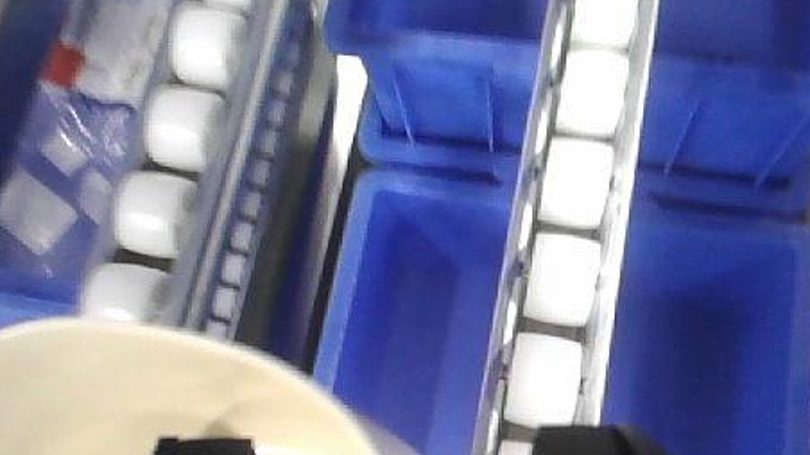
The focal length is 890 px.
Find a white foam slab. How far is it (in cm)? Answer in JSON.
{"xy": [543, 380], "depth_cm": 28.9}
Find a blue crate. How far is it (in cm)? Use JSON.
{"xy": [719, 303], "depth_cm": 74.8}
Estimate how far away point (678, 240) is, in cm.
67.5
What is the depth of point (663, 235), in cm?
67.3
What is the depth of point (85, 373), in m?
0.224
